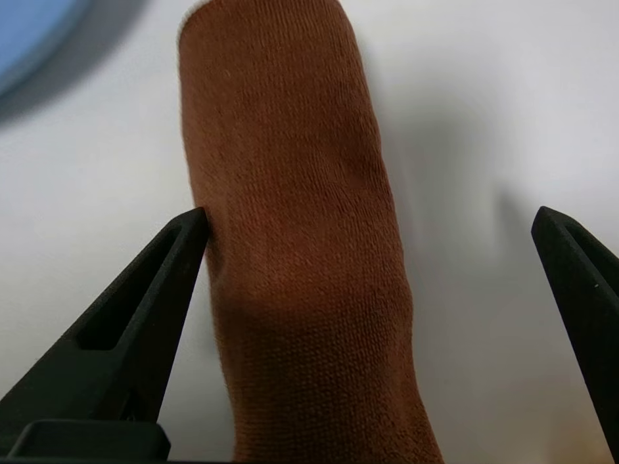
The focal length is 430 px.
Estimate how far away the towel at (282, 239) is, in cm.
12.5
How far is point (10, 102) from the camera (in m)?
0.16
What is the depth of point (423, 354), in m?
0.17
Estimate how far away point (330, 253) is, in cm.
11.3
